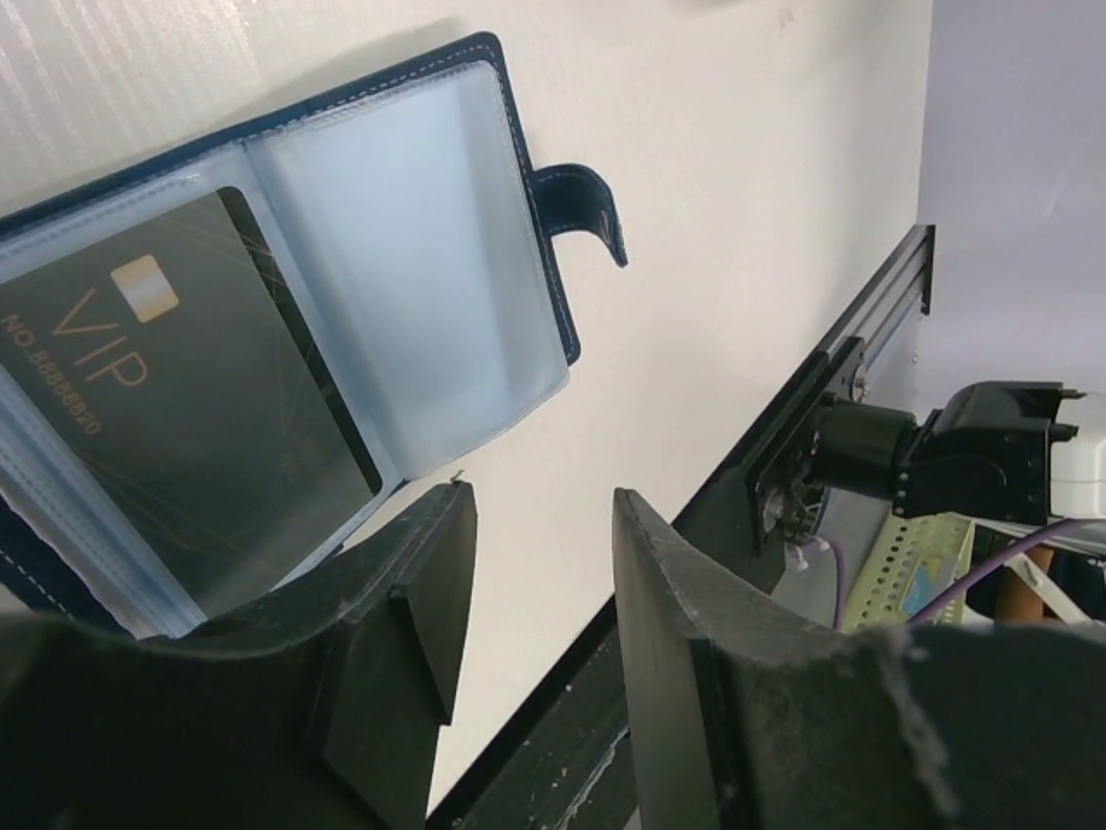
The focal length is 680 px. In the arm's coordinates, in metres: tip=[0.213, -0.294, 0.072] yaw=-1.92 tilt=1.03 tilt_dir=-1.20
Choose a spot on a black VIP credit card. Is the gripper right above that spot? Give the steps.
Black VIP credit card: at (159, 344)
Going straight down, the gripper lands at: (387, 444)
Error right in the picture: about -0.053 m
Error up in the picture: about 0.034 m
Picture right, in the arm's axes = (cos(yaw), sin(yaw)) = (cos(-1.92), sin(-1.92)) = (-0.342, -0.940)
Picture up, in the arm's axes = (-sin(yaw), cos(yaw)) = (0.940, -0.342)
Move = error right * picture right + error up * picture up = -0.053 * (-0.342, -0.940) + 0.034 * (0.940, -0.342) = (0.050, 0.038) m
New position = tip + move = (0.213, -0.294) + (0.050, 0.038) = (0.263, -0.256) m
Distance to move = sqrt(0.050^2 + 0.038^2) = 0.063 m
Lined up (within 0.02 m)? 0.063 >= 0.02, so no
